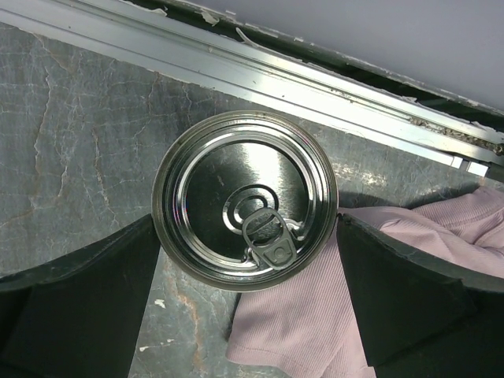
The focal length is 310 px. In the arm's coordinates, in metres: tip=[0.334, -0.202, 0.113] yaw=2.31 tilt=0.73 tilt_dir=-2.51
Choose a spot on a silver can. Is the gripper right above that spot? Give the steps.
Silver can: at (246, 190)
Where the gripper would land: (248, 224)
Offset right in the image: about -0.002 m
Offset up in the image: about 0.019 m
Image right, in the arm's axes = (cos(yaw), sin(yaw)) = (cos(2.31), sin(2.31)) = (-0.674, 0.739)
Image up, in the arm's axes = (-sin(yaw), cos(yaw)) = (-0.739, -0.674)
Move = offset right * image right + offset up * image up = -0.002 * (-0.674, 0.739) + 0.019 * (-0.739, -0.674) = (-0.013, -0.014) m
Target = tip + move = (0.334, -0.202) + (-0.013, -0.014) = (0.321, -0.216) m
Length of the move = sqrt((-0.013)^2 + (-0.014)^2) = 0.019 m
Lined up (within 0.02 m)? 0.019 < 0.02, so yes
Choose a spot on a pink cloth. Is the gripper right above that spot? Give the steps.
Pink cloth: at (296, 326)
Where the gripper would land: (248, 224)
Offset right in the image: about 0.044 m
Offset up in the image: about -0.101 m
Image right, in the arm's axes = (cos(yaw), sin(yaw)) = (cos(2.31), sin(2.31)) = (-0.674, 0.739)
Image up, in the arm's axes = (-sin(yaw), cos(yaw)) = (-0.739, -0.674)
Move = offset right * image right + offset up * image up = 0.044 * (-0.674, 0.739) + (-0.101) * (-0.739, -0.674) = (0.045, 0.101) m
Target = tip + move = (0.334, -0.202) + (0.045, 0.101) = (0.379, -0.101) m
Length of the move = sqrt(0.045^2 + 0.101^2) = 0.111 m
Lined up (within 0.02 m)? 0.111 >= 0.02, so no
